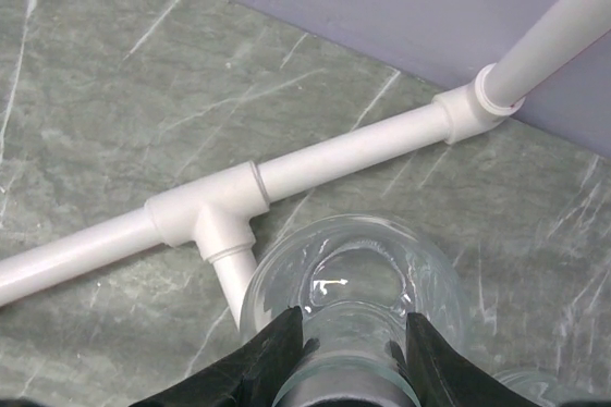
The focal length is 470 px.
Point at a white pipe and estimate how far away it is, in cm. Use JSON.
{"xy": [57, 261], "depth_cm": 27.5}
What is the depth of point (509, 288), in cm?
34.1
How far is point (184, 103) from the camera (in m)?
0.312
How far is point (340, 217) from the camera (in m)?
0.321
